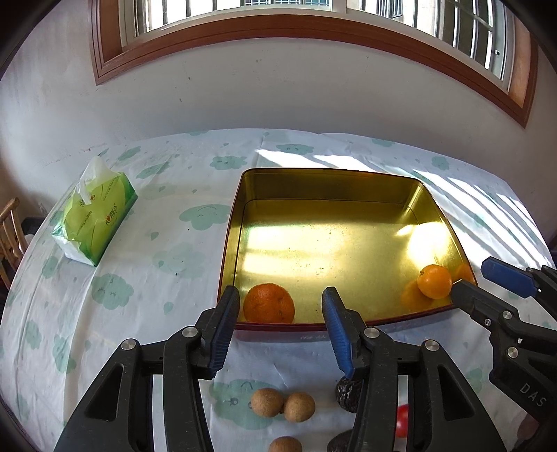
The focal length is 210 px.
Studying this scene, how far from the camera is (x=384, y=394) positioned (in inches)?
1.79

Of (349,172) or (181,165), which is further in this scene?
(181,165)

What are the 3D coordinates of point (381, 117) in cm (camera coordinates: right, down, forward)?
(27.7, -32.4, 47.6)

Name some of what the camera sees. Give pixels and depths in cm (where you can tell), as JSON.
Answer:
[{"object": "square gold tin", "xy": [334, 194], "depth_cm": 26.8}, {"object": "dark orange", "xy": [268, 303], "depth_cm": 15.1}, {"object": "small red fruit", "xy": [401, 419]}, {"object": "green tissue pack", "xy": [93, 216]}, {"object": "bench", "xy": [146, 278], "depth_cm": 19.9}]

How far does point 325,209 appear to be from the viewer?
0.266 meters

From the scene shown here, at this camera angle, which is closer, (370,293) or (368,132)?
(370,293)

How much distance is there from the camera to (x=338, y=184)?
0.840 feet

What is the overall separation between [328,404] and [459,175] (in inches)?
20.59

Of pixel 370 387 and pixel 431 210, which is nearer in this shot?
pixel 370 387

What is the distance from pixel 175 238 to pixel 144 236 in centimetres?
4.9

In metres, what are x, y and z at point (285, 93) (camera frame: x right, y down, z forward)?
(0.015, -0.364, 0.464)

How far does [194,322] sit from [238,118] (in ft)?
1.764

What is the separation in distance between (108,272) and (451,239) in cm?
40.3

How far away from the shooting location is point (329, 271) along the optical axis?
210mm

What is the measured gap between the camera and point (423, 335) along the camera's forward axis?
0.522 ft

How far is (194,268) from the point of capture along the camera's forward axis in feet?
0.688

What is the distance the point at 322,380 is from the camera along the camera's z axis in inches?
5.59

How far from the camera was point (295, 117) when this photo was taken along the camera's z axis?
51.4 cm
